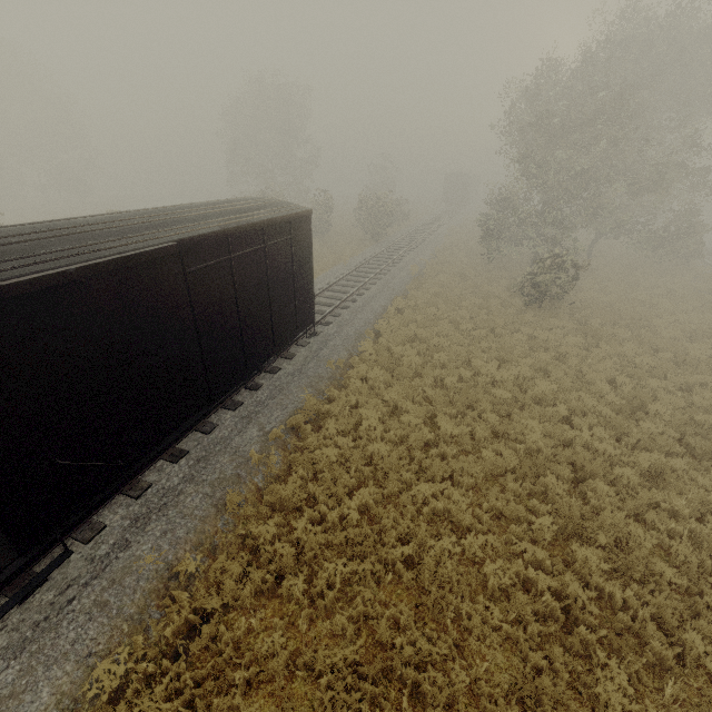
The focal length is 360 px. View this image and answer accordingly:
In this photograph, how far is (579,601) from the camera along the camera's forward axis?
5.89 metres

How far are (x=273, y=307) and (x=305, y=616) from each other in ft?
22.9

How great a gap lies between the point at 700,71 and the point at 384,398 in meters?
28.4

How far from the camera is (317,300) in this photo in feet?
57.0

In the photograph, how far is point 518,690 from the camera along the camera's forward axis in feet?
17.2

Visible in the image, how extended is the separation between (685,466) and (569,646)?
239 inches

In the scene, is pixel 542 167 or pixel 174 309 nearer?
pixel 174 309

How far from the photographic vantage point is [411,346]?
575 inches

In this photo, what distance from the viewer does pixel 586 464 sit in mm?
8438

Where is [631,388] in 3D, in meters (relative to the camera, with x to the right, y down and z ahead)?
(9.34, 1.11, 12.08)

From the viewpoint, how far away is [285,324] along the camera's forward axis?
10539mm

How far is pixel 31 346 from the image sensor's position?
14.8 feet

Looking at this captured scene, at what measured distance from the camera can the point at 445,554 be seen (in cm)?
671

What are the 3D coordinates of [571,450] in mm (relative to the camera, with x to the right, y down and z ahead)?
(5362, 2341, 8867)

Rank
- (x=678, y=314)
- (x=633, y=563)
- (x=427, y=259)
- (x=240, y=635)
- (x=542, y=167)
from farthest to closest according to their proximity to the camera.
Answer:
(x=427, y=259) → (x=542, y=167) → (x=678, y=314) → (x=633, y=563) → (x=240, y=635)

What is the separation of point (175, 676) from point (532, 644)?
215 inches

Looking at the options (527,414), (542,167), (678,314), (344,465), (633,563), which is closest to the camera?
(633,563)

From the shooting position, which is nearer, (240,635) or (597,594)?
(240,635)

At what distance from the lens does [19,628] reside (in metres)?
5.22

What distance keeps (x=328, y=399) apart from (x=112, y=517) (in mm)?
6008

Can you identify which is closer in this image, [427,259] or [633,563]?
[633,563]

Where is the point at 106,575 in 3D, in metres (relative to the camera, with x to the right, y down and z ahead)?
(-4.22, 3.71, 6.02)
